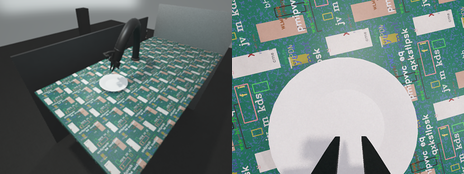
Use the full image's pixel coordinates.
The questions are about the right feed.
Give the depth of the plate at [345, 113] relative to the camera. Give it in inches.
9.7 inches
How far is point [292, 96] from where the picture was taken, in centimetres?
23.0 centimetres
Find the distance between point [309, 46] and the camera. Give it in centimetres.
25.0 centimetres
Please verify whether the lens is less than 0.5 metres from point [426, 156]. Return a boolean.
true
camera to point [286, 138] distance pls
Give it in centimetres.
23.0 centimetres
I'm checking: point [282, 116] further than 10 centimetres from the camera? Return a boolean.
true
